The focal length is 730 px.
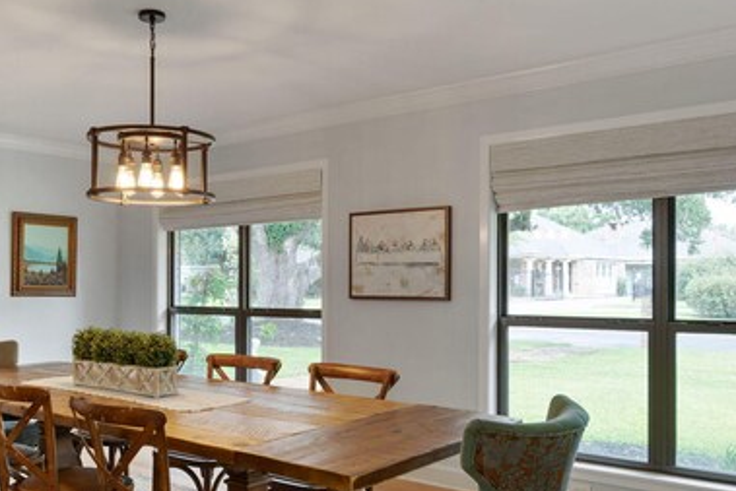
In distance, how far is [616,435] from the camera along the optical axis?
155 inches

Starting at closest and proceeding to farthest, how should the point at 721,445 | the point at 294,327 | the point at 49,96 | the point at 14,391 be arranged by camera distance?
the point at 14,391
the point at 721,445
the point at 49,96
the point at 294,327

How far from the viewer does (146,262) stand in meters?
5.98

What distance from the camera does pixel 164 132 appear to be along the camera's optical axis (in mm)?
2715

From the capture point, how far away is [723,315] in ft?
12.1

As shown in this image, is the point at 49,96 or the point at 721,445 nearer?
the point at 721,445

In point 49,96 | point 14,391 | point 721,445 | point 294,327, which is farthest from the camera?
point 294,327

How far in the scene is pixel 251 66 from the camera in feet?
12.6

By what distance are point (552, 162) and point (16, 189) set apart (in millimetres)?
3918

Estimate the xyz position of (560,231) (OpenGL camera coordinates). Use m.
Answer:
(1.07, 0.07, -4.20)

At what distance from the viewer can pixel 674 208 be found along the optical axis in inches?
151

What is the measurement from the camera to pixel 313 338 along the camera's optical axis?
5.07 meters

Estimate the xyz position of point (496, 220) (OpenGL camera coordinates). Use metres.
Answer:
(0.73, 0.14, -4.28)

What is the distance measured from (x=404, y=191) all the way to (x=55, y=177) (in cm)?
295

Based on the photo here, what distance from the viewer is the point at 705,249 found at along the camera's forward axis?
3746 millimetres

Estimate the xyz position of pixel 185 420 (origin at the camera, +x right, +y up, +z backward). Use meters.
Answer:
(-0.65, -0.62, -2.52)

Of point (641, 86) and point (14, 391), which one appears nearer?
point (14, 391)

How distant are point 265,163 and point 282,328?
1.20 m

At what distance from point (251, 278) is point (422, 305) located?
5.25ft

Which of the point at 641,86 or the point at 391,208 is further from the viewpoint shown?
the point at 391,208

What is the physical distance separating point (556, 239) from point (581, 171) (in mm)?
447

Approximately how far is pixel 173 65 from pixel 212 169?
5.89ft

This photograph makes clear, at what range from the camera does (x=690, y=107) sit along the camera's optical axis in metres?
3.67
